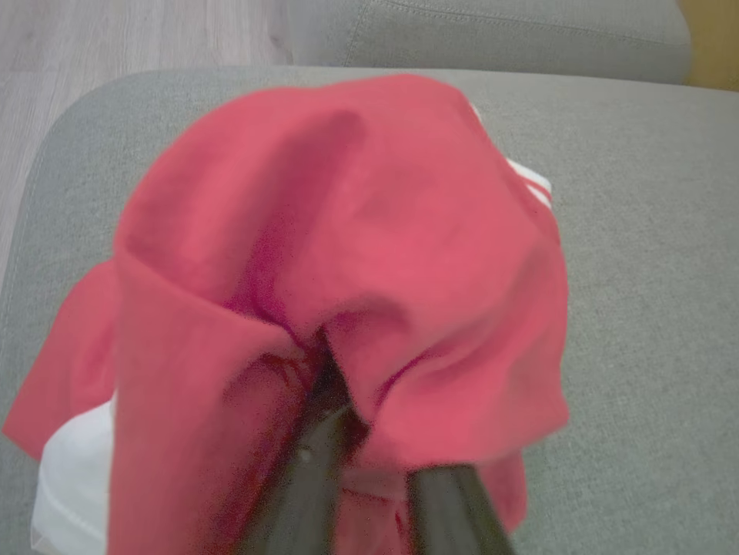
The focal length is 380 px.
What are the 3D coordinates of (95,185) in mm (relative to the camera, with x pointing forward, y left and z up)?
(278, 200, 67)

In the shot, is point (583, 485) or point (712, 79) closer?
point (583, 485)

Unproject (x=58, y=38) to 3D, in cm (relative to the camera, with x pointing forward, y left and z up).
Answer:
(83.2, 69.4, 53.4)

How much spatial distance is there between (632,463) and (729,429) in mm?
99

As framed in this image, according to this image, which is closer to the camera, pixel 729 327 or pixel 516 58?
pixel 729 327

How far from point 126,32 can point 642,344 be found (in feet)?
3.801

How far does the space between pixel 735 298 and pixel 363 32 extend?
0.475 metres

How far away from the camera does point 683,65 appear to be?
577 millimetres

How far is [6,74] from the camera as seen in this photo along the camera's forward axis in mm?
753

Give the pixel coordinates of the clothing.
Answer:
(339,232)

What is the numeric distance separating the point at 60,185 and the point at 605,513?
42.8 cm

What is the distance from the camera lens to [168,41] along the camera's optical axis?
2.952ft

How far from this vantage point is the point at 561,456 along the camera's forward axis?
23.9 centimetres

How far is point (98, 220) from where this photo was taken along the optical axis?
263 mm

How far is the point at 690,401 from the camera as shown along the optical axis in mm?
279

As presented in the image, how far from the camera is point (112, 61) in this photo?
2.721 feet

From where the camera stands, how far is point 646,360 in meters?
0.287

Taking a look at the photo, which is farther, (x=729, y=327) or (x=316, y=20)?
(x=316, y=20)
